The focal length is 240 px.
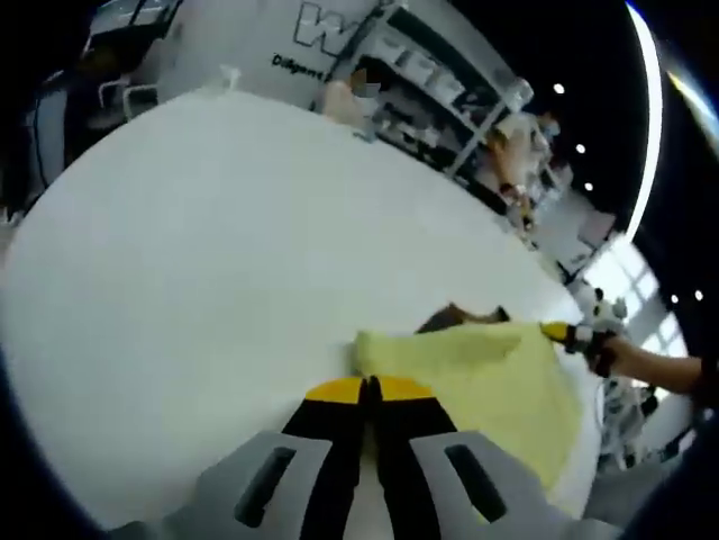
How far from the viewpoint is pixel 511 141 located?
3.745 ft

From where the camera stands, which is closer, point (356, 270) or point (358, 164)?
point (356, 270)

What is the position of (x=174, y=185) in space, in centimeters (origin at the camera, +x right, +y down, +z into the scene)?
(-17.2, -7.7, 15.4)

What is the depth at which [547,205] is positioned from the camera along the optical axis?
3666mm

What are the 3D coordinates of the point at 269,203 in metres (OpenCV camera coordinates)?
(-0.091, -0.064, 0.209)

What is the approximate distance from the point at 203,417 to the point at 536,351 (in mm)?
357

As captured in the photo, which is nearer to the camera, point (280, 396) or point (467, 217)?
point (280, 396)

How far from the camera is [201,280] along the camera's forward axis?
121 millimetres

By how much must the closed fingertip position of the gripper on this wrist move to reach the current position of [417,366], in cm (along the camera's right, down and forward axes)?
(3.8, 1.4, 2.6)

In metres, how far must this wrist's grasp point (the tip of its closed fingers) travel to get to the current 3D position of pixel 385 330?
0.053

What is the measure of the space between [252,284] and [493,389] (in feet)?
0.689

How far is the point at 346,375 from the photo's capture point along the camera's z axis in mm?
131

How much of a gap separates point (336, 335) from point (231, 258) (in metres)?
0.088

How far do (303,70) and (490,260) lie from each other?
2.386 m

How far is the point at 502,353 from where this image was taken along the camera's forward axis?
0.208 m

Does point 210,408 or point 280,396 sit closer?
point 210,408

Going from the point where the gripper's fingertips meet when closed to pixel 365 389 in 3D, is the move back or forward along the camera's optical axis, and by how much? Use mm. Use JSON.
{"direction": "back", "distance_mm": 24}

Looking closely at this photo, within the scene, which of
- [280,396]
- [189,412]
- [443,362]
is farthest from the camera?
[443,362]

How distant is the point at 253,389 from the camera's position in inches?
3.86

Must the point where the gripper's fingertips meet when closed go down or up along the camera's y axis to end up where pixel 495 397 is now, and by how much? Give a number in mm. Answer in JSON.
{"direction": "down", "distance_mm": 60}

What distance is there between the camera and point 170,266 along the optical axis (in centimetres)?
11.2

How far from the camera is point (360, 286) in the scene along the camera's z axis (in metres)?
0.194

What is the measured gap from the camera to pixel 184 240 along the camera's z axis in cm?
13.0

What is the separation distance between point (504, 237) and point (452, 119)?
2.496 metres

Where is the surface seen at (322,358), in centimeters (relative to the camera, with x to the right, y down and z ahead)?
(-2.5, 5.1, 13.2)

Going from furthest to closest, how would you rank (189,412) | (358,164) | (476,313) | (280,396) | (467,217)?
(467,217) > (358,164) > (476,313) > (280,396) > (189,412)

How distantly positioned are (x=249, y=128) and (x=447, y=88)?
7.239 feet
